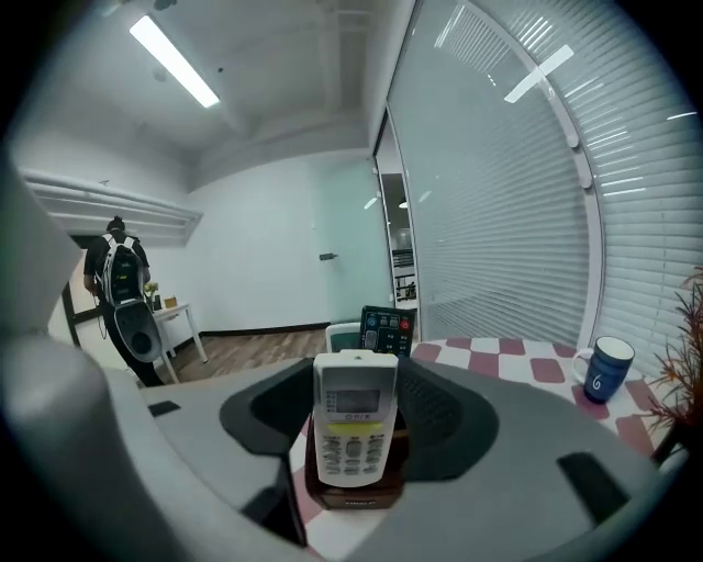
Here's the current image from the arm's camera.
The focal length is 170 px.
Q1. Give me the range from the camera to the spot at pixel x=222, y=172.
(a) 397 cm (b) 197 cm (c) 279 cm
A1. b

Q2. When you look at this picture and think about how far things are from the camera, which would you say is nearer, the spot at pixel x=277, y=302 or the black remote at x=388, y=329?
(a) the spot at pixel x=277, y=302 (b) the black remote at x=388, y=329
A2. b

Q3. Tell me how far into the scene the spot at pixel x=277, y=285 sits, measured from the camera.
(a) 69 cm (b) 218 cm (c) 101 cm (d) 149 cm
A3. b

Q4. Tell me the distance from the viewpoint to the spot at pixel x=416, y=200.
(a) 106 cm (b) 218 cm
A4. a

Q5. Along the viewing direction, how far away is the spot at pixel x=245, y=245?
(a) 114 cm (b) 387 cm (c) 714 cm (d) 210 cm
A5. d

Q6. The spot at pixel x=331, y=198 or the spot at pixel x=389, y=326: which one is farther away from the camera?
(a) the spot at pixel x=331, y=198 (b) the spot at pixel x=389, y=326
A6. a

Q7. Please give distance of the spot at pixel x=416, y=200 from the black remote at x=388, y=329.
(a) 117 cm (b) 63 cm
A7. a

